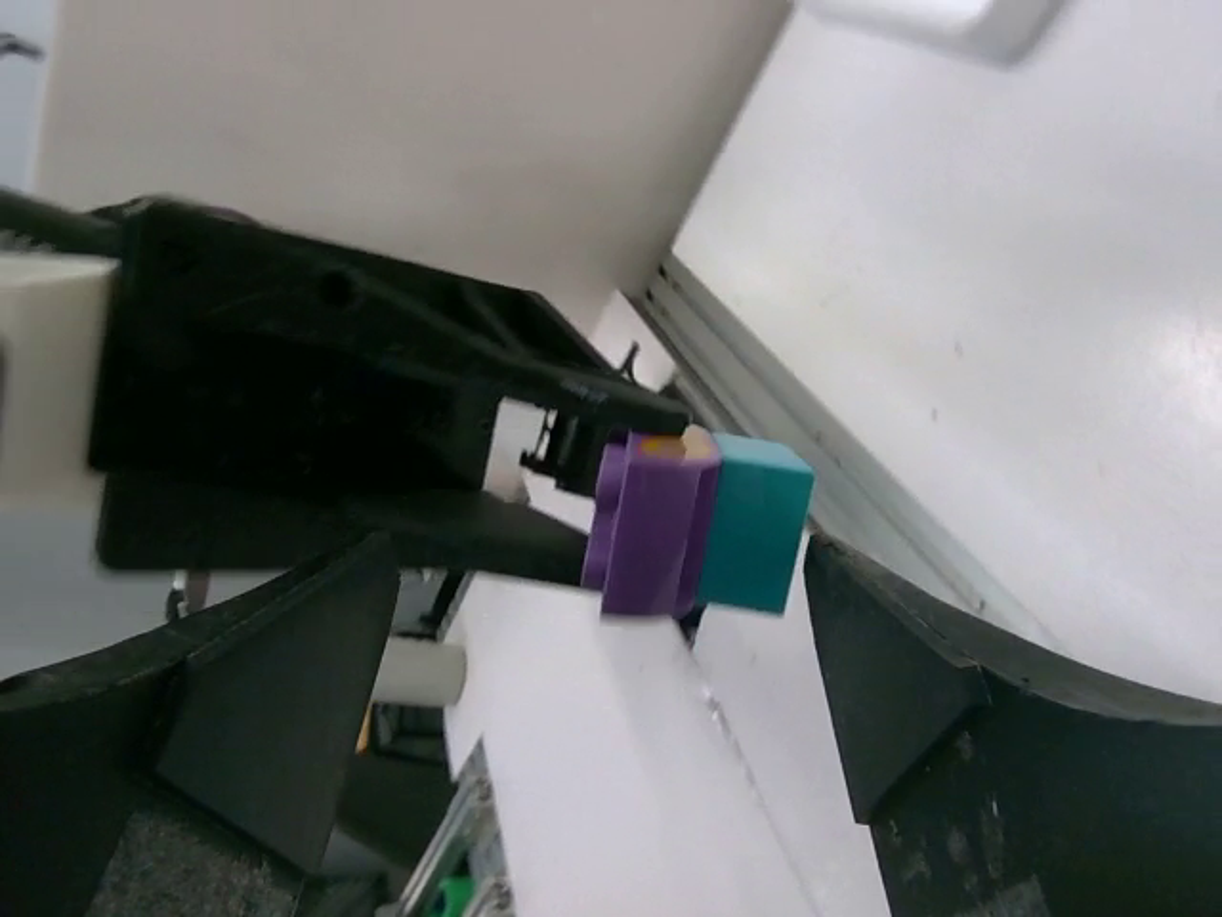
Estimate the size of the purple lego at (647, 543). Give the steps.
Real size ≈ 3.4 cm
Opposite edges: (636, 616), (664, 438)
Size in the image = sqrt((664 - 636)^2 + (616 - 438)^2) = 180 px
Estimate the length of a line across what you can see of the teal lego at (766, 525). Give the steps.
Real size ≈ 1.8 cm
Opposite edges: (712, 518), (801, 531)
Size in the image = sqrt((801 - 712)^2 + (531 - 518)^2) = 90 px
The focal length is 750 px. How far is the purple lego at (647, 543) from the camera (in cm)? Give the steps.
Distance from the camera = focal length * real size / size in the image = 750 * 3.4 / 180 = 14.2 cm
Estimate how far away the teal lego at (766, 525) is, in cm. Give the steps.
Distance from the camera = focal length * real size / size in the image = 750 * 1.8 / 90 = 15.0 cm
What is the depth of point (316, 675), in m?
0.111
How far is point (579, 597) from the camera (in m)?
0.767
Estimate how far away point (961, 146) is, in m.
0.473
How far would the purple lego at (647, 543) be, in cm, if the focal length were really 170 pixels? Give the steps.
Distance from the camera = focal length * real size / size in the image = 170 * 3.4 / 180 = 3.2 cm
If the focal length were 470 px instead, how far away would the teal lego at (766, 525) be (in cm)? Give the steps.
Distance from the camera = focal length * real size / size in the image = 470 * 1.8 / 90 = 9.4 cm
